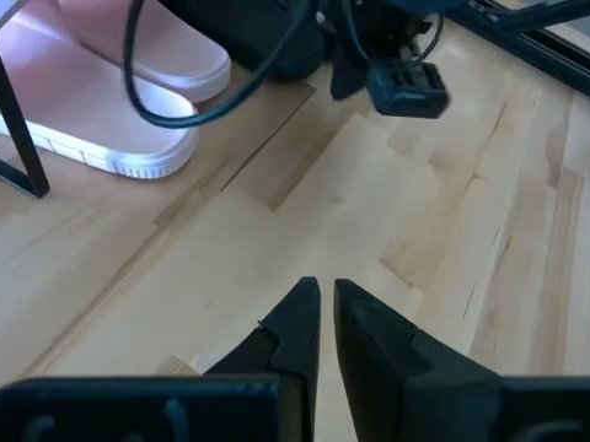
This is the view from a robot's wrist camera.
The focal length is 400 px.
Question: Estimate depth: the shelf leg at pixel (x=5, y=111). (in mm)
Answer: Depth: 213 mm.

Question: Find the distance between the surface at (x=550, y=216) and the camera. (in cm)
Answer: Roughly 41.4 cm from the viewpoint.

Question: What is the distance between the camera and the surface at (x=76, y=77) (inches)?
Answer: Somewhere near 13.1 in.

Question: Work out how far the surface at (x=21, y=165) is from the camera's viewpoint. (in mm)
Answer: Estimated at 288 mm.

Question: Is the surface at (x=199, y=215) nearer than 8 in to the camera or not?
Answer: Nope.

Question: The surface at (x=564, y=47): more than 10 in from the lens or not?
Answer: Yep.

